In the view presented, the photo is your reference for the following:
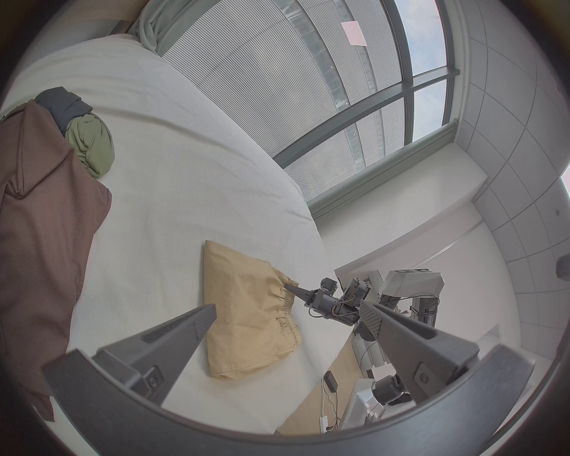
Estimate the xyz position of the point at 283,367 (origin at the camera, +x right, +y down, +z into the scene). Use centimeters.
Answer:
(-0.3, 33.4, 29.0)

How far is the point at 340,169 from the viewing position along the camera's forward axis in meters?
1.703

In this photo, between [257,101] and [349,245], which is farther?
[349,245]

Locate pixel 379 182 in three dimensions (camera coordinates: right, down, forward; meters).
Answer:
(1.304, -0.637, 1.868)

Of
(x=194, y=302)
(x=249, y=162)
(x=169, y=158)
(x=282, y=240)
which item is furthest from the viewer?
(x=249, y=162)

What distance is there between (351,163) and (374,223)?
2.787 feet

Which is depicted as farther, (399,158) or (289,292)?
(399,158)

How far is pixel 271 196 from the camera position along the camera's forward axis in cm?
78.6

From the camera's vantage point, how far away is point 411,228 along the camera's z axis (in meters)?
1.623

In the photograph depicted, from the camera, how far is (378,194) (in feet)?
6.312

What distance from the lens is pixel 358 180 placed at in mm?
1763

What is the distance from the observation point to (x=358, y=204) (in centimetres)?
203.2

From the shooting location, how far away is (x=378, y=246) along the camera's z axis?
5.907 feet

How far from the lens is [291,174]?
1.584m

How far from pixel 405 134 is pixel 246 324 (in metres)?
2.434

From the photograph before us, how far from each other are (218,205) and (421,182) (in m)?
2.475

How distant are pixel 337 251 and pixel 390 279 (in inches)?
70.30

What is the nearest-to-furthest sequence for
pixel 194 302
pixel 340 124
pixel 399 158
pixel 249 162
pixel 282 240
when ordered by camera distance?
pixel 194 302, pixel 282 240, pixel 249 162, pixel 340 124, pixel 399 158

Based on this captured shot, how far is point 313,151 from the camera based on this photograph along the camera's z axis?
1405mm

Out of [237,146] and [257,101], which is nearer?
[237,146]

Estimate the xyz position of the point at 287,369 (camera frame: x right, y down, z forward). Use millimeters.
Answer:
(7, 347, 295)

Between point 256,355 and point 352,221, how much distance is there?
2.085m

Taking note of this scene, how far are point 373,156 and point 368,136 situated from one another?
0.327 metres
